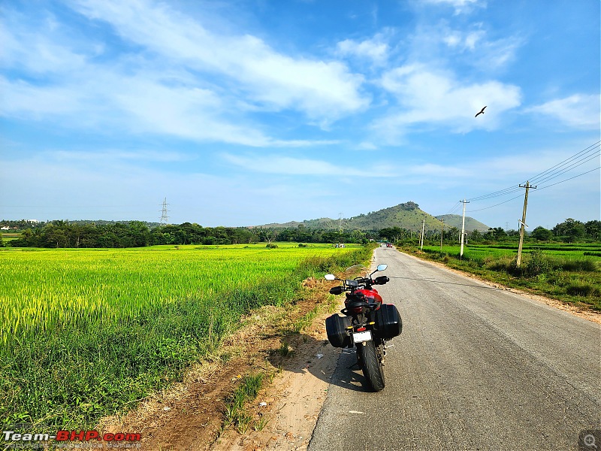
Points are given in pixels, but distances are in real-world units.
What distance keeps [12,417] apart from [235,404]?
2041 millimetres

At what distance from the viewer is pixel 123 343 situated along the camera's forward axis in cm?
520

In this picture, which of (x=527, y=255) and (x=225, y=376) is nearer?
(x=225, y=376)

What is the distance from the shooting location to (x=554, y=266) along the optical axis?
17797mm

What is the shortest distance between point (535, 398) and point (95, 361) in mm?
5409

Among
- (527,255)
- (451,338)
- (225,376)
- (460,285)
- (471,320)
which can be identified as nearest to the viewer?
(225,376)

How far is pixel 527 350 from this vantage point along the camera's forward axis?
5484 millimetres

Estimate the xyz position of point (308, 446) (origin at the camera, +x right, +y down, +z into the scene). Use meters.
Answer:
(0.07, 2.00, 3.05)

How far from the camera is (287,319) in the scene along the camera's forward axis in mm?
8086

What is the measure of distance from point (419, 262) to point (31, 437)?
30573 millimetres

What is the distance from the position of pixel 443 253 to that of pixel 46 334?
38.0 m

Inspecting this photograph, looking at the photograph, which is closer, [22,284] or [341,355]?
[341,355]

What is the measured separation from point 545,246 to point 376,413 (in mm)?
52144

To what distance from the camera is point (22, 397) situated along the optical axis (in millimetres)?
3488

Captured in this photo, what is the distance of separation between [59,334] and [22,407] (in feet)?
9.47

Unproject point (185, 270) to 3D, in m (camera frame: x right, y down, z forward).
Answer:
(-5.89, 2.30, 17.34)

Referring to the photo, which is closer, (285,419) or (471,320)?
(285,419)

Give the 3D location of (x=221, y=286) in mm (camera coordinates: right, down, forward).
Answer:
(-2761, 2127, 11859)

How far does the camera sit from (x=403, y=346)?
5.95 m

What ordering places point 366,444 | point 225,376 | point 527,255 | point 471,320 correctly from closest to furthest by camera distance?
point 366,444 → point 225,376 → point 471,320 → point 527,255

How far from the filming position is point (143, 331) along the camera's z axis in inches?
223

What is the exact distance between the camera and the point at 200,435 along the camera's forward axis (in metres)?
3.28

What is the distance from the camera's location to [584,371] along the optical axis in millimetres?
4598
